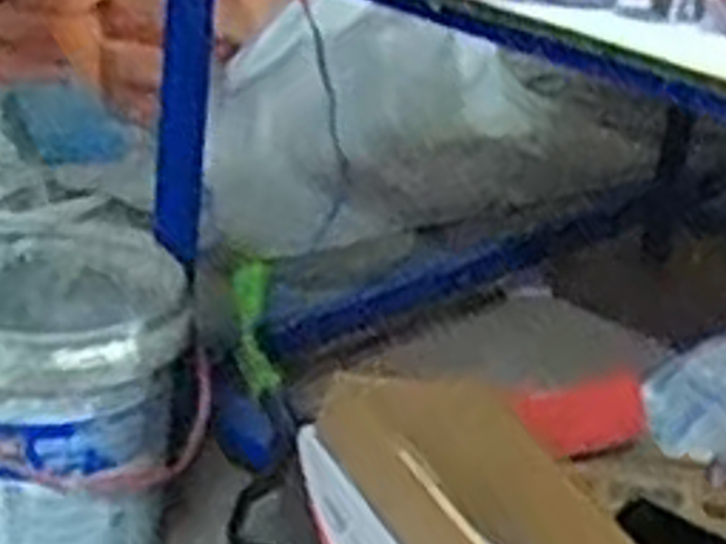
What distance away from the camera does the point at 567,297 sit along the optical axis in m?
2.592

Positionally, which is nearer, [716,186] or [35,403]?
[35,403]

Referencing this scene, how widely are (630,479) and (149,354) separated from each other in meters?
0.527

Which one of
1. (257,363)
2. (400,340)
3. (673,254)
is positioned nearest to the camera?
(257,363)

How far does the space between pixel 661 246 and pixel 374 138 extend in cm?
57.5

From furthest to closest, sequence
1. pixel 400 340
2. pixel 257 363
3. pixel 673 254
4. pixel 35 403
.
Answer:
pixel 673 254
pixel 400 340
pixel 257 363
pixel 35 403

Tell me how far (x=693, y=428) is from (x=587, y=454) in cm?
32.0

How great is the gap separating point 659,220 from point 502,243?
287mm

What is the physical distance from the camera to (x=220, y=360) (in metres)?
1.862

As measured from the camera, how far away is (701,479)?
5.636 ft

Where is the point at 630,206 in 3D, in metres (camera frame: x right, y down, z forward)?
(0.459, -0.112, 2.815)

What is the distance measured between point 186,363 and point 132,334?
0.112 metres

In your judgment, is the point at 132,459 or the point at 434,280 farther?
the point at 434,280

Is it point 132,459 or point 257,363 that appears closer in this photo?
point 132,459

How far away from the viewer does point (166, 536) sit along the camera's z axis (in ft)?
5.818

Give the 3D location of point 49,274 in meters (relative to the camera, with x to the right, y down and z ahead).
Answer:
(-0.363, 0.003, 1.911)

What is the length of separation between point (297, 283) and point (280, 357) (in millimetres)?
244

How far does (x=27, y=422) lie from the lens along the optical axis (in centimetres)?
163.5

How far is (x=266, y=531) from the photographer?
1.741 meters

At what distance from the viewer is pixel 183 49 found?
1.876 meters

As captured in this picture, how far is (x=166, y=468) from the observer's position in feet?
5.790

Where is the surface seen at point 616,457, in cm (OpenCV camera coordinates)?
(27.6, 20.2, 179.0)

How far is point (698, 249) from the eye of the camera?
2.685 meters
